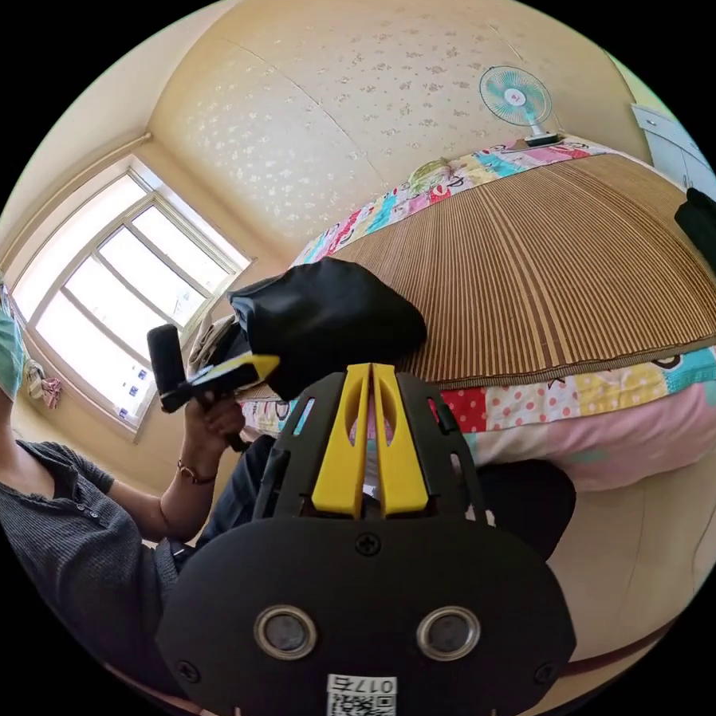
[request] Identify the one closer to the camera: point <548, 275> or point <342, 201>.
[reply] Point <548, 275>.
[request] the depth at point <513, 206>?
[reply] 0.49 m.
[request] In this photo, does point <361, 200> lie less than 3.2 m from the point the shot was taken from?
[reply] Yes.
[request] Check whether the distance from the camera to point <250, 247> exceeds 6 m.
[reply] No.
